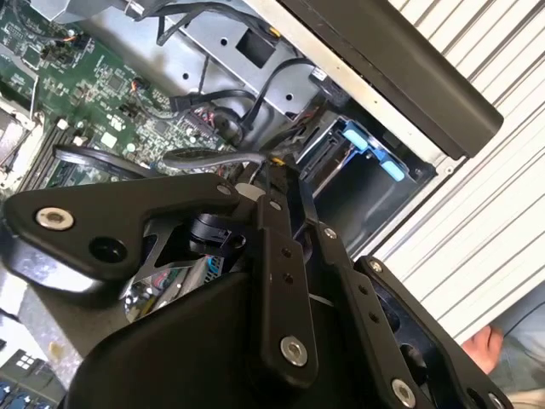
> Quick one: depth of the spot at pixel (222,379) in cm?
About 6.1 cm
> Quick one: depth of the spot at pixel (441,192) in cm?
About 38.0 cm
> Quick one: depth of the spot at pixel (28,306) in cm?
About 6.2 cm
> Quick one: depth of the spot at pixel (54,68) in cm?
About 32.4 cm
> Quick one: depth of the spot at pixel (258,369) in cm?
About 6.1 cm
